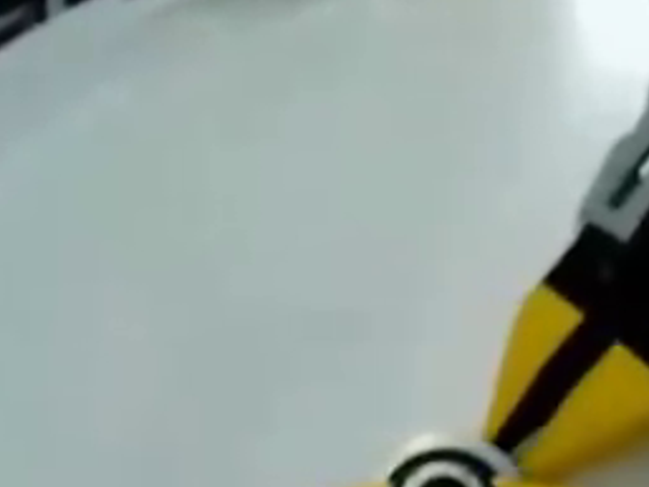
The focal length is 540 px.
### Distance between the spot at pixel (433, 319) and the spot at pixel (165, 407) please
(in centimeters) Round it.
10 cm

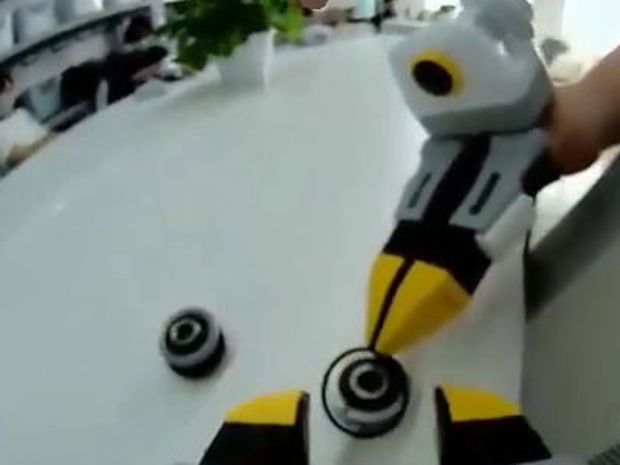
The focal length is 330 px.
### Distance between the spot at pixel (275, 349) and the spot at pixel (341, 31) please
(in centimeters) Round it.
189 cm

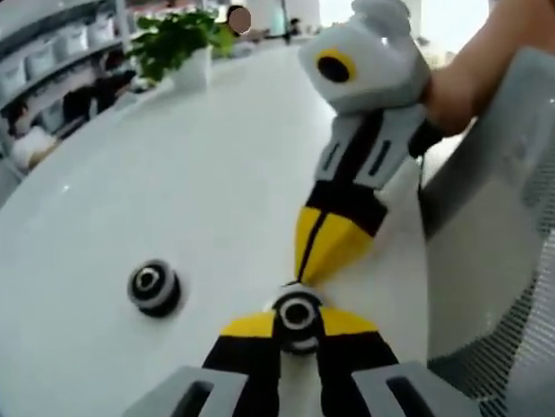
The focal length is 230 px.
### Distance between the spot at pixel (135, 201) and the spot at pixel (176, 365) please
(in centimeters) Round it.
21 cm

